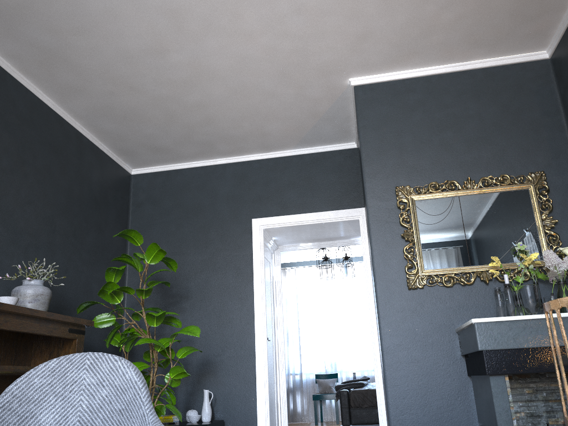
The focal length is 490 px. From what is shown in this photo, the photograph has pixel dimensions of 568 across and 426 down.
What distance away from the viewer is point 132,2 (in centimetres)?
310

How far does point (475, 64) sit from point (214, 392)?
3.62 metres

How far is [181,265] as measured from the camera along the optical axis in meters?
5.02

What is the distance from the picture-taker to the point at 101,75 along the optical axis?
380cm

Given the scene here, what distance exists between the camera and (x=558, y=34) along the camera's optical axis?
3549 millimetres

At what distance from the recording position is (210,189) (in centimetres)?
523

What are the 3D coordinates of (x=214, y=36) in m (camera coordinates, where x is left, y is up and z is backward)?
(0.49, 1.29, -3.44)

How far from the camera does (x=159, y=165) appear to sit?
5383 mm

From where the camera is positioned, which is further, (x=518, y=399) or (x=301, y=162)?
(x=301, y=162)

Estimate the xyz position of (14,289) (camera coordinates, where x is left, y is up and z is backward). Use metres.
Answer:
(1.75, -0.44, -3.19)

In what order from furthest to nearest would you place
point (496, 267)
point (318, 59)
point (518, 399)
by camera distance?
point (318, 59) → point (496, 267) → point (518, 399)

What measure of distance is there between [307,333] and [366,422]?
10.7 ft

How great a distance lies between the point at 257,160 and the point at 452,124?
7.10ft

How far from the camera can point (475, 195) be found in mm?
3536

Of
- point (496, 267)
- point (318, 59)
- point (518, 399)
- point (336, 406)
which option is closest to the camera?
point (518, 399)

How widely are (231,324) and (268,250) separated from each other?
1.09 m

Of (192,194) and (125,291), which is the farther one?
(192,194)

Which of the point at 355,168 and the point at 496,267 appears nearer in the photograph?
the point at 496,267

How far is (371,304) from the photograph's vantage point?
179 inches

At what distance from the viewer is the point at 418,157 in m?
3.72

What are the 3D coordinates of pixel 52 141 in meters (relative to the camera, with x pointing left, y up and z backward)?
(1.92, 0.66, -4.08)

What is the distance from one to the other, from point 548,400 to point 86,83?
3977mm

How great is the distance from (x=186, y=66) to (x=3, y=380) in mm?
2532
